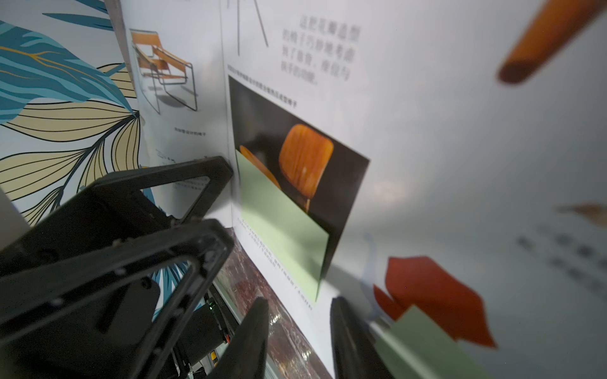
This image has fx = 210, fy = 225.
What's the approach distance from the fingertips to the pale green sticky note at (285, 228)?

It's 1.1 in.

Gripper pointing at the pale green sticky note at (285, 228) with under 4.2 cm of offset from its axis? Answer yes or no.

Yes

